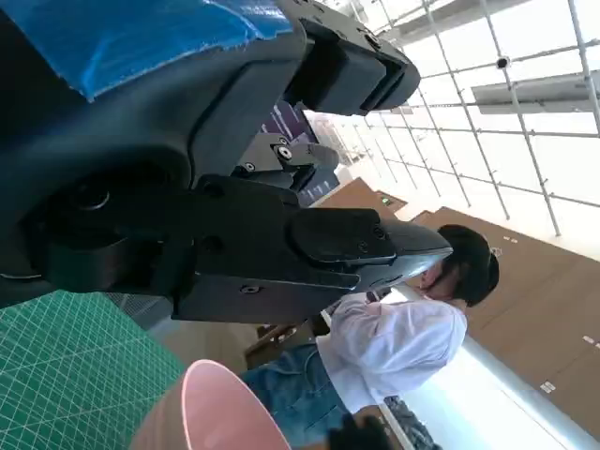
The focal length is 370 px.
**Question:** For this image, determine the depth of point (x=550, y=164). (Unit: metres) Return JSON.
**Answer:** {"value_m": 2.552}

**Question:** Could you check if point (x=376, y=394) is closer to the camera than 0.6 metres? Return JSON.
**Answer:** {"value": false}

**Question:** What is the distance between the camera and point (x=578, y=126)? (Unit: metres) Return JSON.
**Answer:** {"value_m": 2.274}

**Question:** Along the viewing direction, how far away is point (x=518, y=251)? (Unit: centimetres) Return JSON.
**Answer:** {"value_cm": 240.2}

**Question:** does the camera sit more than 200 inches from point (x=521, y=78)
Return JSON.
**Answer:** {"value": false}

